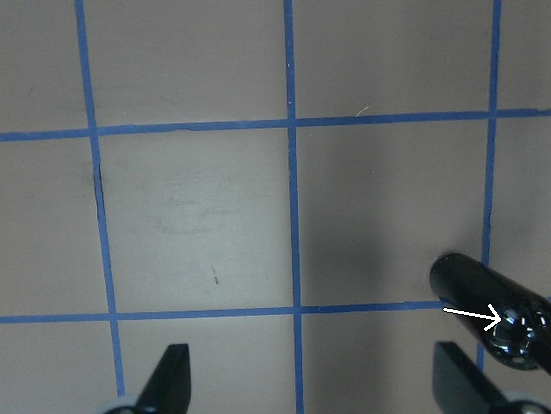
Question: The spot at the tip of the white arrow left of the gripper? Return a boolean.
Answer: False

